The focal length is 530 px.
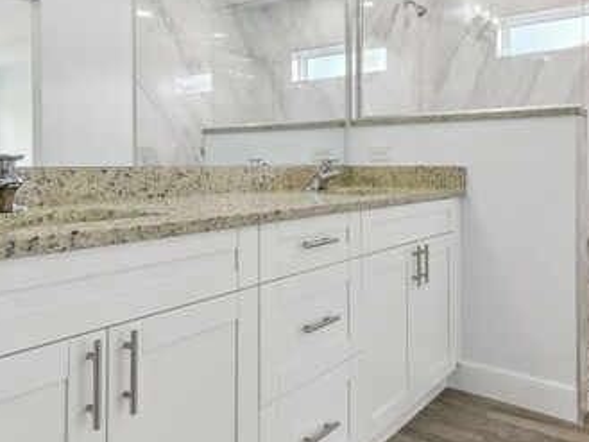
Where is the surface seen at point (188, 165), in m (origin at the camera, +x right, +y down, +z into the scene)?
(-0.37, -0.21, 1.96)

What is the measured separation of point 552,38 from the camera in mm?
2134

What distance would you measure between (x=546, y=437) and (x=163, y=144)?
1.74 metres

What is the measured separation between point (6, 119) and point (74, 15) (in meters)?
0.38

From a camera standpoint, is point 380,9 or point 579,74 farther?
point 380,9

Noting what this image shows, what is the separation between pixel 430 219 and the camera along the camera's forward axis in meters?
2.05

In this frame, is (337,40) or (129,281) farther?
(337,40)

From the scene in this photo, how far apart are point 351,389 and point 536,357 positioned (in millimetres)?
922

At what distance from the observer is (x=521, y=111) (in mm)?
2041

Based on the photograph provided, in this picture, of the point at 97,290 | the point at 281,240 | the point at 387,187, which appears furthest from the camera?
the point at 387,187

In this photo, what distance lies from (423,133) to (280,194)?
0.73m

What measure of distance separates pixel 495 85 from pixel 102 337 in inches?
78.1

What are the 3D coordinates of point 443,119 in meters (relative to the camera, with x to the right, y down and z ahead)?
(0.67, -0.46, 2.28)

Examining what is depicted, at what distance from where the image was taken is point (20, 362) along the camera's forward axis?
0.91 meters

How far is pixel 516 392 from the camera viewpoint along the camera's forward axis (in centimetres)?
215

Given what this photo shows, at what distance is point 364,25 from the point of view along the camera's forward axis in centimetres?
272

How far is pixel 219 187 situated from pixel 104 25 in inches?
26.8

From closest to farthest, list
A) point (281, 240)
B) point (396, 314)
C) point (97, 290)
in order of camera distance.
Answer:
point (97, 290), point (281, 240), point (396, 314)

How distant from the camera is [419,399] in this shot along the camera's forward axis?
205 centimetres

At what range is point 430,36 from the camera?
2.77m

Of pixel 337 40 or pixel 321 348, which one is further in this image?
pixel 337 40

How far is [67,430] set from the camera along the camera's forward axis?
97 cm

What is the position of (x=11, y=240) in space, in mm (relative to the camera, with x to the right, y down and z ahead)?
(-425, 26, 874)
